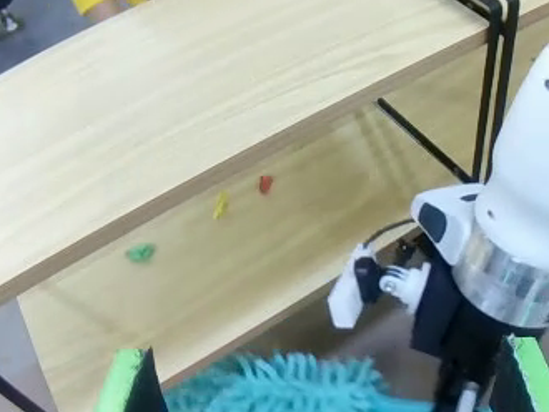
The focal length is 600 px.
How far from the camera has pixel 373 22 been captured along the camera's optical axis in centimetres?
39.6

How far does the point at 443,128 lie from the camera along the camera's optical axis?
1.871 ft

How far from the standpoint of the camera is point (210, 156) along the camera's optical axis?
341 mm

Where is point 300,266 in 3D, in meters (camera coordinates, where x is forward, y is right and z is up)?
(0.504, 0.021, -0.051)

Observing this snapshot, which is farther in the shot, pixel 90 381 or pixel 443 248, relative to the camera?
pixel 90 381

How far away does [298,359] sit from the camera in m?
0.530

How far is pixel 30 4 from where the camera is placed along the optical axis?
2.963m

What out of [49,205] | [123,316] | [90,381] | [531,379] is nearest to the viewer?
[531,379]

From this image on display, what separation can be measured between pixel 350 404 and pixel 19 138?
13.29 inches

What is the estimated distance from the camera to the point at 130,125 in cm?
36.9

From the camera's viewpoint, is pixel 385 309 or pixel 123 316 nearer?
pixel 123 316

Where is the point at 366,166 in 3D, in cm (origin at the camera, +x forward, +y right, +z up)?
(55.9, 8.6, 3.7)

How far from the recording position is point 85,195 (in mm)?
339

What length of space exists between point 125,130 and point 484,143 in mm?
281

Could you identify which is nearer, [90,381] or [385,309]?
[90,381]

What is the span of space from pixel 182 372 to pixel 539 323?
273 millimetres

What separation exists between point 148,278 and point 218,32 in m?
0.225

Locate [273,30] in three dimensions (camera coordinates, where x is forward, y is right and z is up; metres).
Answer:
(0.408, -0.001, 0.122)

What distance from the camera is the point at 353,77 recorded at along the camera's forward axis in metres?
0.364

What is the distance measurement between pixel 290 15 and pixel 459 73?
276 mm

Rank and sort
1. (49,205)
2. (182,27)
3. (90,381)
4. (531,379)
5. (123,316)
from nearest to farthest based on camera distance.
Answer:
(531,379)
(49,205)
(182,27)
(90,381)
(123,316)

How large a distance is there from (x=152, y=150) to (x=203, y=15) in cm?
13.7

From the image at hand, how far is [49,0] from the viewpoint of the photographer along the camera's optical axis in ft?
9.621
